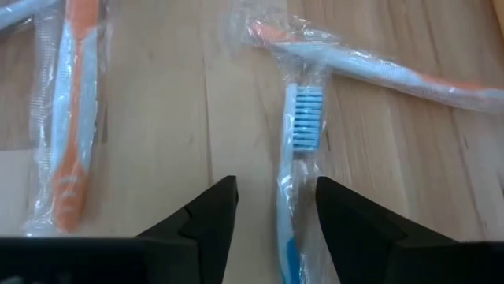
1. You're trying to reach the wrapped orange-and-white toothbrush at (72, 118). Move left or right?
Left.
